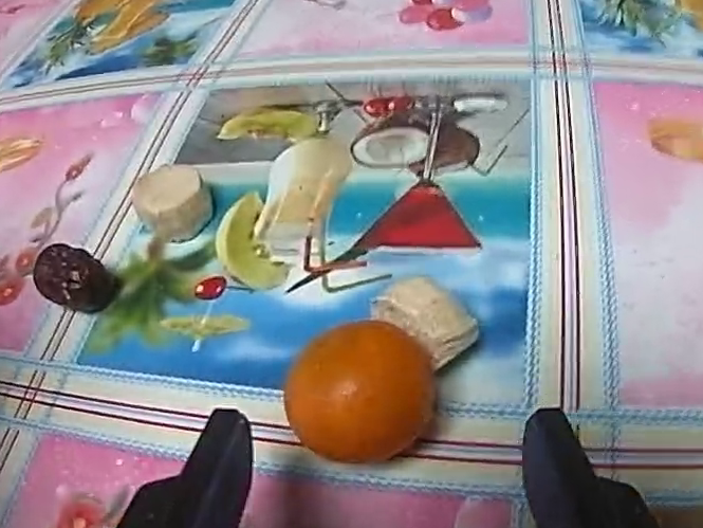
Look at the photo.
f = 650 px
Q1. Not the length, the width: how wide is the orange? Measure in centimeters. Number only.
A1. 3.1

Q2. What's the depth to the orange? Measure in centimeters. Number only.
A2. 12.5

